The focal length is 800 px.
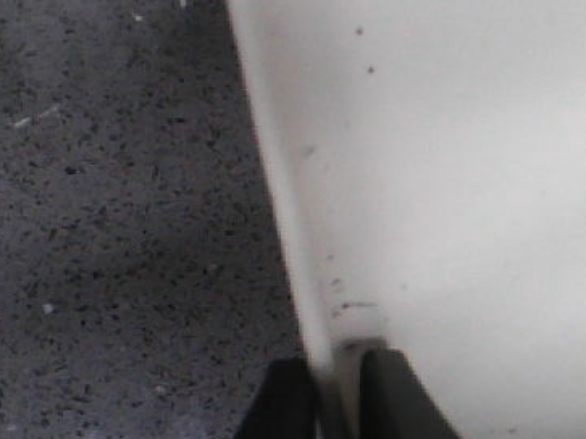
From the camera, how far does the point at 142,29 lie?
0.258 meters

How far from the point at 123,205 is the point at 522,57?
0.511ft

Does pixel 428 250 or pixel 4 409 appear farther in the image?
pixel 4 409

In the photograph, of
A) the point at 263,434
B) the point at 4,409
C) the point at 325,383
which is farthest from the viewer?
the point at 4,409

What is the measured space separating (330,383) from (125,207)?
149 millimetres

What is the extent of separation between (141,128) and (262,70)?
0.136 m

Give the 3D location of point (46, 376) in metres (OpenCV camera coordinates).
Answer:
(-0.075, 0.048, 0.249)

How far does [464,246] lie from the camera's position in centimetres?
13.1

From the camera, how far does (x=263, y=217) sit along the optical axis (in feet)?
0.851

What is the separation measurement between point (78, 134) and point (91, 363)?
0.071 m

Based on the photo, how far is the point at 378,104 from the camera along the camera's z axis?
0.127 meters

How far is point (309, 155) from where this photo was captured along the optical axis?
5.02 inches

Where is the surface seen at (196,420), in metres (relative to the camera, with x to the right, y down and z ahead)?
(-0.031, 0.064, 0.258)

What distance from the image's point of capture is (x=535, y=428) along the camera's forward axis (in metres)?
0.138

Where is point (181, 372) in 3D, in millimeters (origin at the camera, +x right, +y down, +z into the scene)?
(-35, 48, 256)

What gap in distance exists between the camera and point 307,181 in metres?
0.128

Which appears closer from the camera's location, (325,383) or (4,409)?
(325,383)

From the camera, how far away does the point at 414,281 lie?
131mm

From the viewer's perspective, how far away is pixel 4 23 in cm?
25.2

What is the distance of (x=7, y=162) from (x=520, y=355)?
0.176 metres

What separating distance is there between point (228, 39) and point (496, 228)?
15.3cm

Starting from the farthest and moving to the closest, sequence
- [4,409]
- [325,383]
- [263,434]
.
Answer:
[4,409] > [325,383] > [263,434]

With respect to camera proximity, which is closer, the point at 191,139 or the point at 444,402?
the point at 444,402
